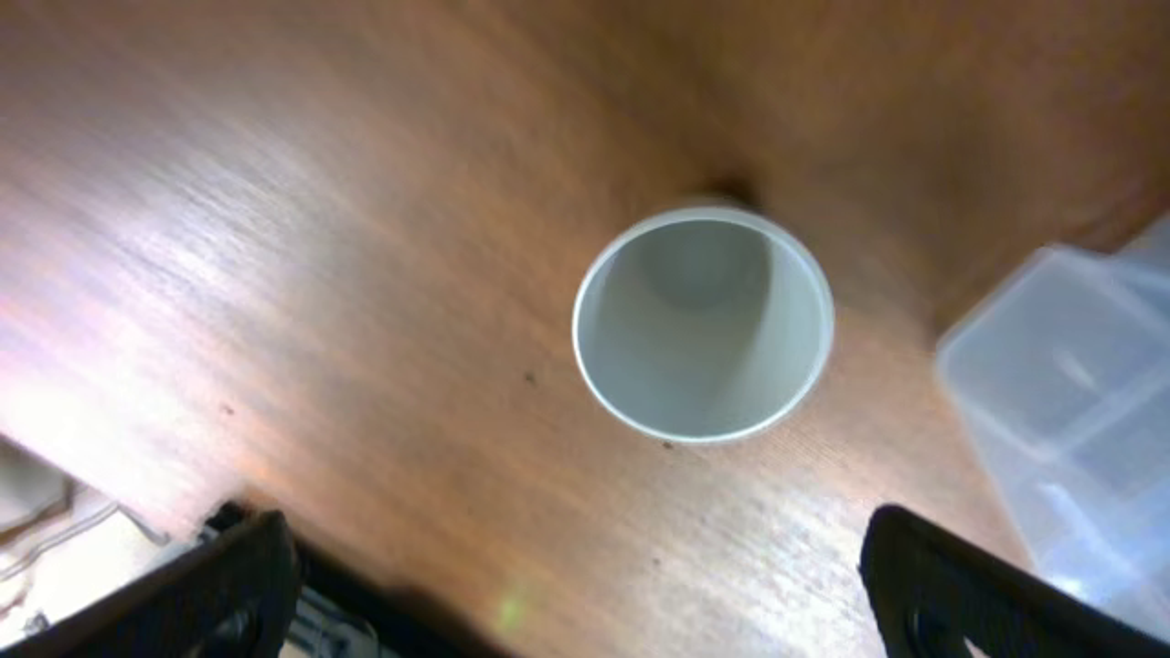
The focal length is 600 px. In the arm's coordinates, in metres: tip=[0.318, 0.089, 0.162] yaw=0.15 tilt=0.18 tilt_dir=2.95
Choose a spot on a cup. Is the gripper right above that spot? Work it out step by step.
Cup: at (704, 298)
Spot straight below the gripper: (654, 259)
Offset right in the picture ≈ 0.022 m
Offset up in the picture ≈ -0.016 m
Picture right, in the arm's axes = (cos(yaw), sin(yaw)) = (cos(0.15), sin(0.15)) = (0.989, 0.149)
Picture up, in the arm's axes = (-sin(yaw), cos(yaw)) = (-0.149, 0.989)
Move = offset right · picture right + offset up · picture up = 0.022 · (0.989, 0.149) + (-0.016) · (-0.149, 0.989) = (0.024, -0.013) m
Target = tip + move = (0.318, 0.089) + (0.024, -0.013) = (0.342, 0.076) m
Length of the move = √(0.024² + (-0.013)²) = 0.027 m
Lined up (within 0.02 m)? 0.027 ≥ 0.02, so no
